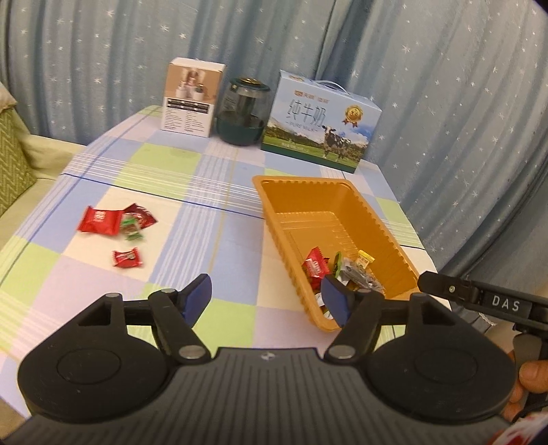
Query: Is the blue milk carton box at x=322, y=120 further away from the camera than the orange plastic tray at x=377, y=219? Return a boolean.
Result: True
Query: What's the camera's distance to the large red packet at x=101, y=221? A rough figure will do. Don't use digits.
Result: Thirty-two centimetres
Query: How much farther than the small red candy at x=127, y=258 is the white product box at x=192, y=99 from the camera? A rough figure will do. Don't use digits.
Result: Twenty-seven centimetres
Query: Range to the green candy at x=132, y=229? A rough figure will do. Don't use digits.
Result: Thirty-four centimetres
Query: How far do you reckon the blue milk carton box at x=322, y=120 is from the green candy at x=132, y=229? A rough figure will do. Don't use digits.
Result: Fifty centimetres
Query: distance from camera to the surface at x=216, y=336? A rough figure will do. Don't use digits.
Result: Twenty-eight centimetres
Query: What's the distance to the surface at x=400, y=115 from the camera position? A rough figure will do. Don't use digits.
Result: Seventy-five centimetres
